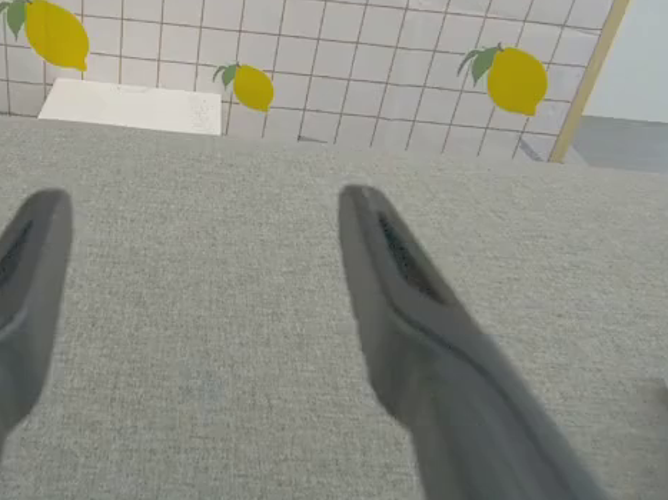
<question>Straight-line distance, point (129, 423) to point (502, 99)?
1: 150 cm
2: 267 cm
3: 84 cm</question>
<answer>3</answer>
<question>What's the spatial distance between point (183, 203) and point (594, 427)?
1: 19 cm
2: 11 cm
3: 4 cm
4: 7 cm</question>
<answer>1</answer>
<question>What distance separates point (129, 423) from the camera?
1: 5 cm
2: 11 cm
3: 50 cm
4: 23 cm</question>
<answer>4</answer>
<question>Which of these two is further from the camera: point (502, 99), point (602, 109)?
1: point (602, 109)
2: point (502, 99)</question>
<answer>1</answer>
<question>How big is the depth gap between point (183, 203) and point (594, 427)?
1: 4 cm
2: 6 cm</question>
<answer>2</answer>
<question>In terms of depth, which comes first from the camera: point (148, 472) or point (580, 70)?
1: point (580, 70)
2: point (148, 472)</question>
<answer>2</answer>
